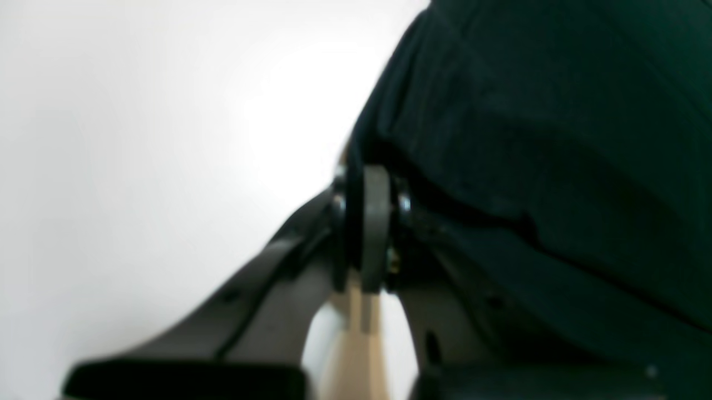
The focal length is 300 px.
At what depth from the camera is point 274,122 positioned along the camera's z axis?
12.7 centimetres

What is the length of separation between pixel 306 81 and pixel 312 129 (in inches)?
0.84

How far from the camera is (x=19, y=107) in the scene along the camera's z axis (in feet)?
0.34

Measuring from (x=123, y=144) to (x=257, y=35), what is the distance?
69mm

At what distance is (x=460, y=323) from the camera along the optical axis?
6.5 cm

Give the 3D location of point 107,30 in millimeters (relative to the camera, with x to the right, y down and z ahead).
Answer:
(-96, -65, 112)

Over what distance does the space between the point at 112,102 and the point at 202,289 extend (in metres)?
0.08

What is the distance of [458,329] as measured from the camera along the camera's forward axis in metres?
0.07

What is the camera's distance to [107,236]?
0.11 metres

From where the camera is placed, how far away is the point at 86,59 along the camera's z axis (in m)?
0.11

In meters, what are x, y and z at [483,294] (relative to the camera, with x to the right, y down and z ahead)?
(0.026, 0.020, 0.065)

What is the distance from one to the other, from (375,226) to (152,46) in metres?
0.11

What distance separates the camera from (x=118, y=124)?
111 mm

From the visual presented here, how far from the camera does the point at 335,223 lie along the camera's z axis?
0.307 feet

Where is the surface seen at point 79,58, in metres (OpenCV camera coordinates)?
(-0.103, -0.053, 0.108)

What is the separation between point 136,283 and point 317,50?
0.389 ft

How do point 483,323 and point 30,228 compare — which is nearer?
point 483,323

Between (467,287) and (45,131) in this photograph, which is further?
(45,131)

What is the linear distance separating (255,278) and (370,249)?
0.04 m

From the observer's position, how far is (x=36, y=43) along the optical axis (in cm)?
10.5

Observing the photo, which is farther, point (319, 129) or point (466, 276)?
point (319, 129)
